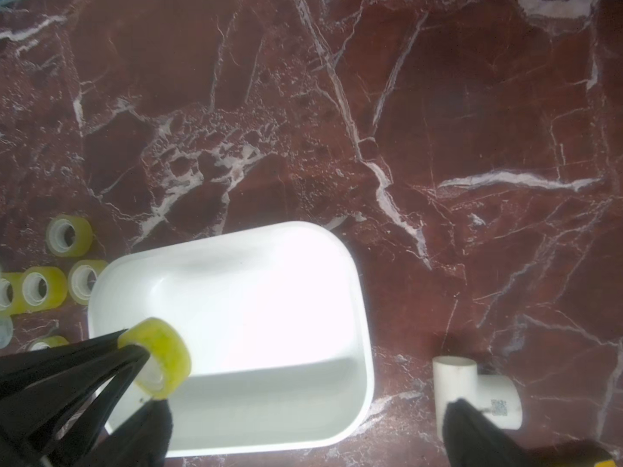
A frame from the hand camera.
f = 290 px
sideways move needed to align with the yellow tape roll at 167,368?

87 millimetres left

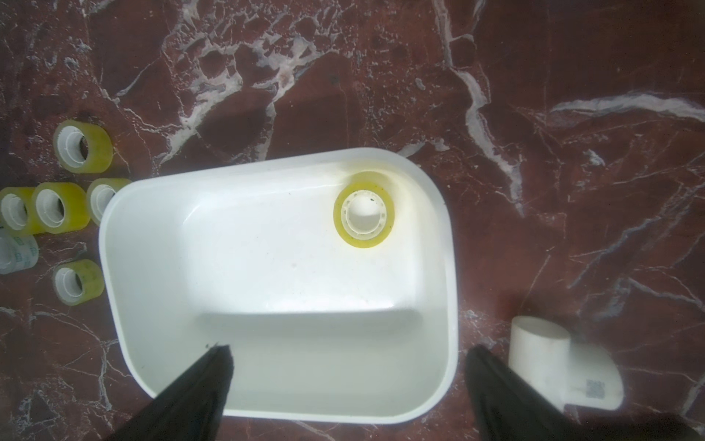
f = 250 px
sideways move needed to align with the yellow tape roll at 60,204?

310 millimetres left

